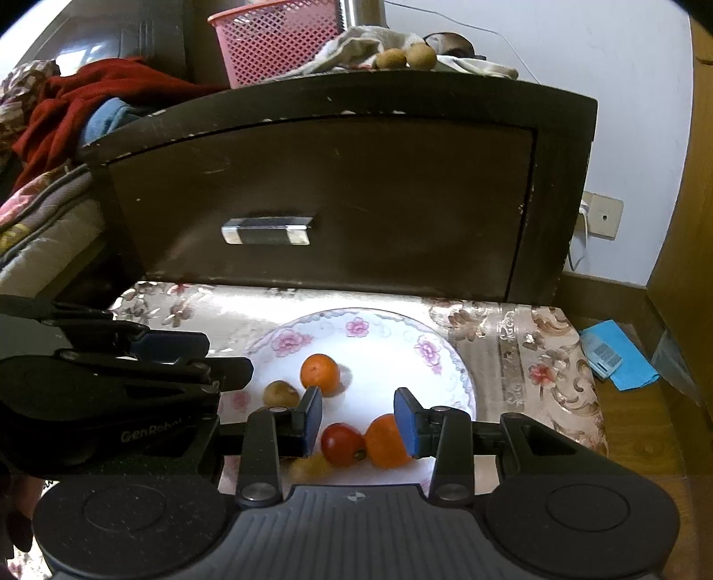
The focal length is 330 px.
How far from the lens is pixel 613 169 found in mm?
472

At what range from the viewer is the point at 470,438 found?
0.252ft

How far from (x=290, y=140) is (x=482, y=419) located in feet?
0.864

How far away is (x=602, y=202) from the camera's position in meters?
0.519

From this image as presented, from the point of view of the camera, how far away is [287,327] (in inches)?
10.69

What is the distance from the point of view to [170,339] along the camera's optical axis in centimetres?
16.7

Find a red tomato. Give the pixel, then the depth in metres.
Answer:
(342, 445), 0.192 metres

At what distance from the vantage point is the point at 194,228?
1.047ft

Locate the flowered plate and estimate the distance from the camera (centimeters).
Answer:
(427, 352), 24.8 centimeters

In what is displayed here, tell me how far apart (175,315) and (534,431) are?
0.373 metres

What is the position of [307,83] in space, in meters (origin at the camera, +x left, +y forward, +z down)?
(0.038, 0.202, -0.174)

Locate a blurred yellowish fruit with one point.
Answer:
(308, 466)

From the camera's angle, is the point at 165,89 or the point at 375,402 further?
the point at 165,89

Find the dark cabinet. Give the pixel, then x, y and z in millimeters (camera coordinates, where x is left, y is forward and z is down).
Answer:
[356,178], at (2, 250, -110)

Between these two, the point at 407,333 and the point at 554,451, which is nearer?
the point at 554,451

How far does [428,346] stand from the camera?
0.812 ft

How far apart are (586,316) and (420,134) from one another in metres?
0.713

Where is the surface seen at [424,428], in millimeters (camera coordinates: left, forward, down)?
(-20, 96, 35)

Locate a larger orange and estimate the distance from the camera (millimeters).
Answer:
[385, 441], 188 millimeters

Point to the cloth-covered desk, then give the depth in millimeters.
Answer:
(512, 338), 274 millimeters

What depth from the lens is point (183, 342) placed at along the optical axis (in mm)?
174

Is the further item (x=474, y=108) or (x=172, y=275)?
(x=172, y=275)

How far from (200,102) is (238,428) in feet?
0.914
